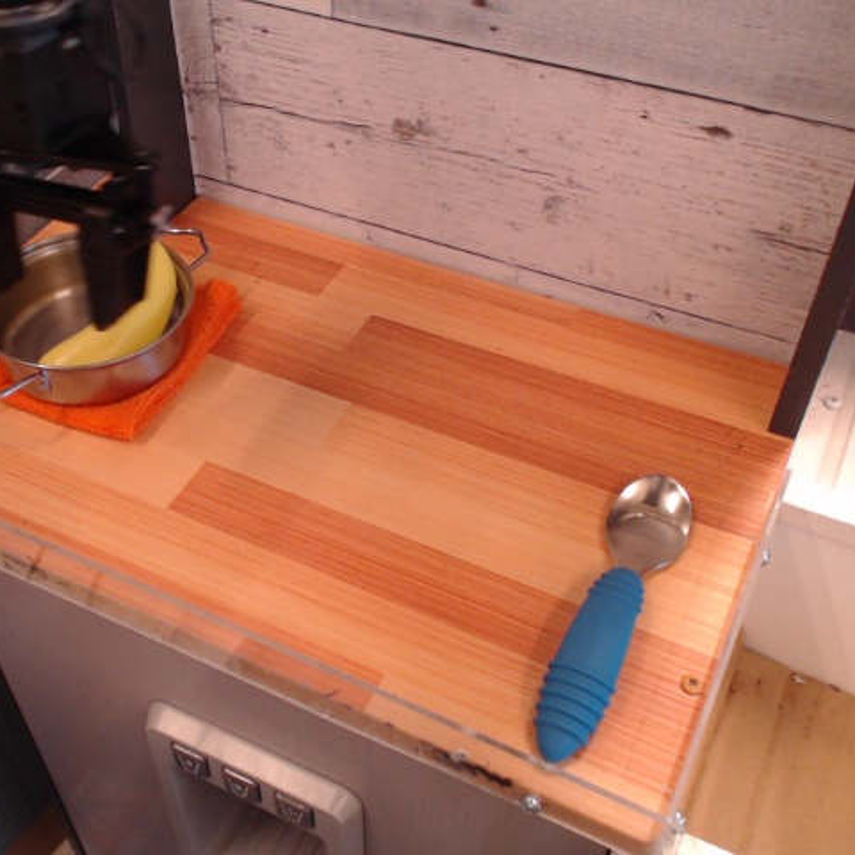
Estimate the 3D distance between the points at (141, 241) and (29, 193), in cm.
4.4
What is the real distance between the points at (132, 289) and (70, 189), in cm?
4.1
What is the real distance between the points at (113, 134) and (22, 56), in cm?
4.3
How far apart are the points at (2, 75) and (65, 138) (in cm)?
2.9
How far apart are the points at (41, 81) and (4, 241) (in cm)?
8.3
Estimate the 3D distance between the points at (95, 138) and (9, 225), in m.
0.065
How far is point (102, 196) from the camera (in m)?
0.369
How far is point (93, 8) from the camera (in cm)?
36.9
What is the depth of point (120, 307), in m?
0.387
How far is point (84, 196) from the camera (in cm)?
37.9
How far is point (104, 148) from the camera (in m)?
0.367
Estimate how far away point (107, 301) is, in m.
0.385
